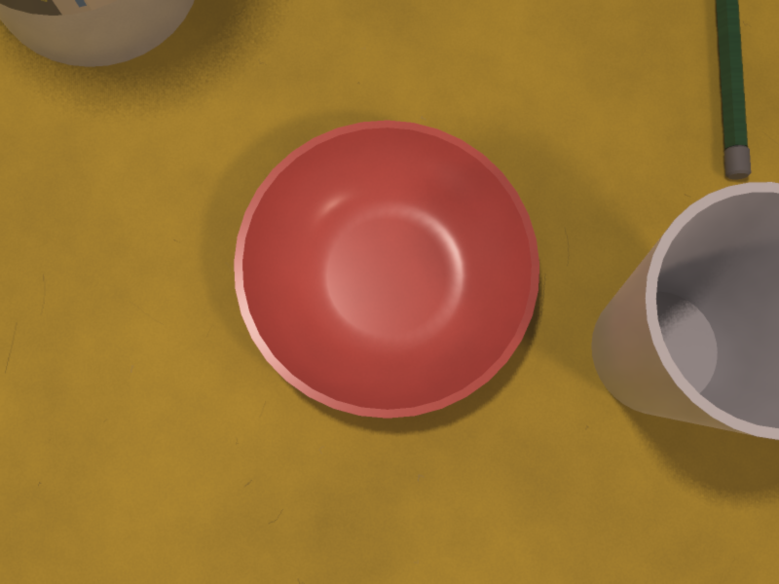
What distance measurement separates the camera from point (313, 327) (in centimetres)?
31.0

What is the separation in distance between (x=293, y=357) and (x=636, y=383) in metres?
0.12

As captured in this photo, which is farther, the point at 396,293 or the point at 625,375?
the point at 396,293

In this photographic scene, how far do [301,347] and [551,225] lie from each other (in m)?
0.11

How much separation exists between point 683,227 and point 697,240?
0.04 metres

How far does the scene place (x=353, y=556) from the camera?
299 mm

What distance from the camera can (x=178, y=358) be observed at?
31.2 centimetres

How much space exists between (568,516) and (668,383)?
0.10m

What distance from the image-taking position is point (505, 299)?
0.30 m

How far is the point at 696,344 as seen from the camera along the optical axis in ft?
1.03

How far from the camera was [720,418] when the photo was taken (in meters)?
0.22

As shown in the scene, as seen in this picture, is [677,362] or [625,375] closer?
[625,375]

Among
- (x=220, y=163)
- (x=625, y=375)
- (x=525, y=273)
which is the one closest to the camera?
(x=625, y=375)

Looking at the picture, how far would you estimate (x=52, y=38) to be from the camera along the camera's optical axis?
12.31 inches

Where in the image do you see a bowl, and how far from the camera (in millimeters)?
[387,269], 317 millimeters

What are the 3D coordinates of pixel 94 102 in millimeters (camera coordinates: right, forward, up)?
(-121, 331, 78)

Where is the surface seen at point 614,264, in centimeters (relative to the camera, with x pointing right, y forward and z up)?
(9.0, 32.4, 1.1)

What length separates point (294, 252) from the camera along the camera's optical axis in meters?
0.31
